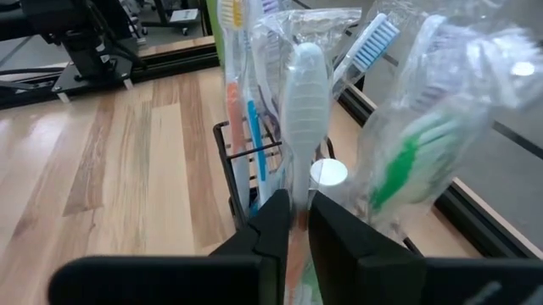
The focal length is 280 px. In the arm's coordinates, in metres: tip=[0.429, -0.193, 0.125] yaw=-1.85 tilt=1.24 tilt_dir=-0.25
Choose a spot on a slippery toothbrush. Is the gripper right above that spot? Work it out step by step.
Slippery toothbrush: pixel (306, 97)
Going straight down, the gripper lands at: (298, 199)
Offset right in the picture ≈ 0.003 m
Offset up in the picture ≈ 0.007 m
Picture right, in the arm's axes = (cos(yaw), sin(yaw)) = (cos(-1.85), sin(-1.85)) = (-0.276, -0.961)
Picture up, in the arm's axes = (-sin(yaw), cos(yaw)) = (0.961, -0.276)
Move = offset right × picture right + offset up × picture up = 0.003 × (-0.276, -0.961) + 0.007 × (0.961, -0.276) = (0.006, -0.005) m
Target = tip + move = (0.429, -0.193) + (0.006, -0.005) = (0.435, -0.198) m
Distance to move = √(0.006² + (-0.005)²) = 0.008 m
Lined up (within 0.02 m)? 0.008 < 0.02, so yes
